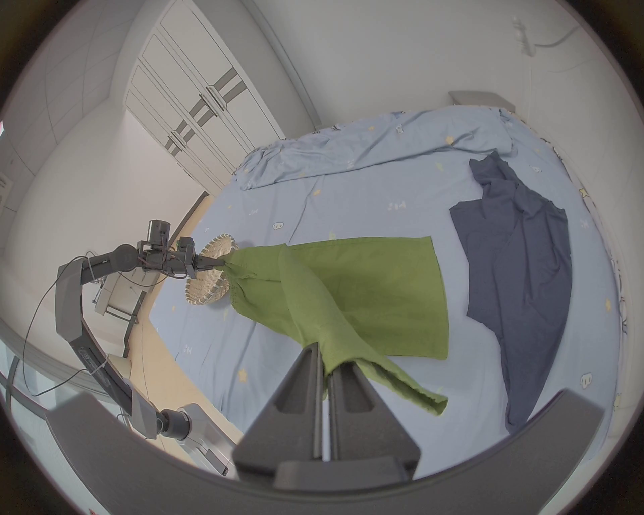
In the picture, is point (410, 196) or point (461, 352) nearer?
point (461, 352)

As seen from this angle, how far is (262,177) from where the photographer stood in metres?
0.880

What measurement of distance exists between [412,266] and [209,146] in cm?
196.9

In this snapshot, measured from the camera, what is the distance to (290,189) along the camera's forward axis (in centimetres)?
72.5

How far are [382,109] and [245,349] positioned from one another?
1788mm

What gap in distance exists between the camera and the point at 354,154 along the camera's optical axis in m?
0.605

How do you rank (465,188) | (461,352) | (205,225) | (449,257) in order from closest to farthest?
(461,352), (449,257), (465,188), (205,225)

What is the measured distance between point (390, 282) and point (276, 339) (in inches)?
11.75

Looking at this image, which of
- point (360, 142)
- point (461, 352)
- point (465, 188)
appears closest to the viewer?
point (461, 352)

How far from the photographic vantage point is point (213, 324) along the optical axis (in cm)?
50.8

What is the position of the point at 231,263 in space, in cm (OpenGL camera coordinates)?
(-23.0, -1.6, -41.5)

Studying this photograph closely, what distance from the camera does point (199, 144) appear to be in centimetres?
131.9

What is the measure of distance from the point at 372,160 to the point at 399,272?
0.447 metres

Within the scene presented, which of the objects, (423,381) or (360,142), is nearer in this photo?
(423,381)

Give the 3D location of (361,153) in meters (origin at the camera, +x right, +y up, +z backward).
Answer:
(0.154, 0.391, -0.587)

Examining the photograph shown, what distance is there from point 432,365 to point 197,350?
2.230 feet

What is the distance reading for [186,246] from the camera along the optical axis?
36.6 cm

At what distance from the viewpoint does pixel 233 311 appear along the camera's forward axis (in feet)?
1.630

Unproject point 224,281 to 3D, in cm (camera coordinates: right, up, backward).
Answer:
(-30.0, -7.4, -49.7)

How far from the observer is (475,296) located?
257 millimetres

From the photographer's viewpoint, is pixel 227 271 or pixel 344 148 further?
pixel 344 148

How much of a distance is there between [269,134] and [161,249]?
123.0 centimetres

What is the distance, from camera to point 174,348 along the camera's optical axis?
535 millimetres
